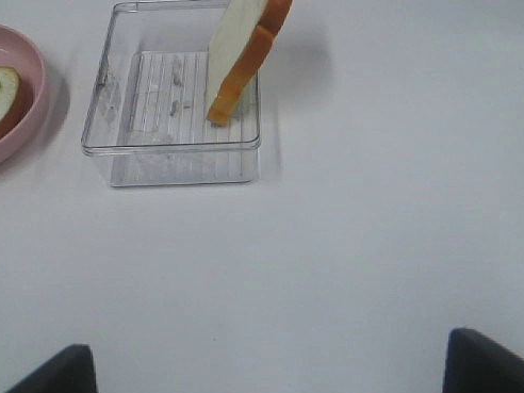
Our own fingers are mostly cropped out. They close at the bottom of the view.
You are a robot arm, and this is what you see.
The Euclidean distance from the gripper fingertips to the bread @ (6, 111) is 16in.
